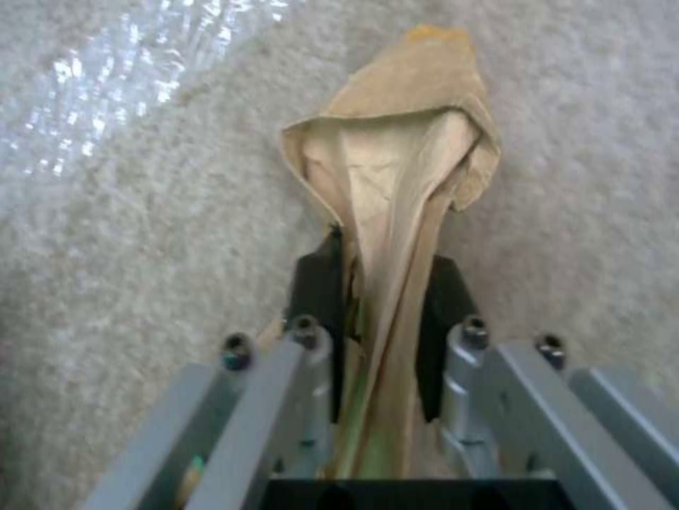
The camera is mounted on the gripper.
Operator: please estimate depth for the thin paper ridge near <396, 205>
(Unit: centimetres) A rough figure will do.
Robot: 12
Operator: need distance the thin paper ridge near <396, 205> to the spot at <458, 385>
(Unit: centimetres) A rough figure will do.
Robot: 5
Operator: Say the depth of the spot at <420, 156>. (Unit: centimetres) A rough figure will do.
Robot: 12
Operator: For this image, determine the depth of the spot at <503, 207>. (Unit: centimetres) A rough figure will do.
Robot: 14
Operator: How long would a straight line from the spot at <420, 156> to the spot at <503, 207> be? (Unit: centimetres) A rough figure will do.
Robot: 5
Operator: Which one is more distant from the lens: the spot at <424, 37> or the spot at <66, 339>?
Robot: spot at <66, 339>
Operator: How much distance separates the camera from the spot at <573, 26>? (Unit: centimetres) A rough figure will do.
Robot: 14
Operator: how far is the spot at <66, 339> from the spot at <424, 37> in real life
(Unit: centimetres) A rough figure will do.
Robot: 19
